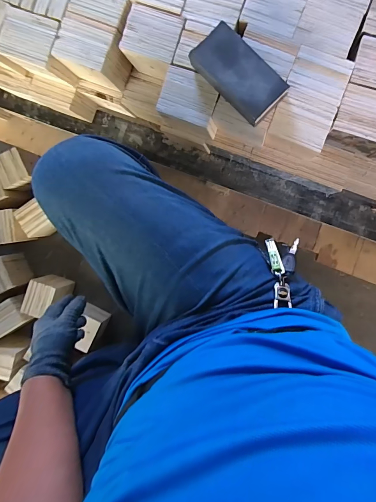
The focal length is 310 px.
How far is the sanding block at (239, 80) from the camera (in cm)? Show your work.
Edges: (203, 39), (272, 107)
True size ≈ 14.9 cm
Size in pixels = √((272 − 203)² + (107 − 39)²) = 97 px
Distance = focal length × true size ÷ size in pixels = 310 × 14.9 ÷ 97 = 47.6 cm
